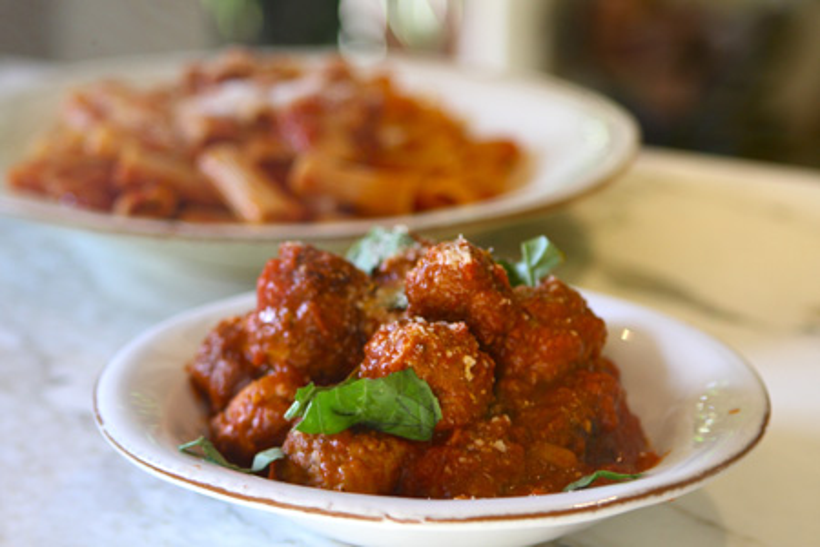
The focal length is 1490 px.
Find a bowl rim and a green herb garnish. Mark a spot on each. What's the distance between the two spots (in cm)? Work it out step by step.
Bowl rim: pixel (449, 509), depth ≈ 44.2 cm
Green herb garnish: pixel (369, 407), depth ≈ 47.8 cm
Offset in the image plane ≈ 3.7 cm
Depth offset = 47.8 − 44.2 = 3.6 cm
Total distance = √(offset in the image plane² + depth offset²) = √(3.7² + 3.6²) = 5.2 cm
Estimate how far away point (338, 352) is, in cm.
52.4
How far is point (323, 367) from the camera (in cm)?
52.4
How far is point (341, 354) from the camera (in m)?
0.525
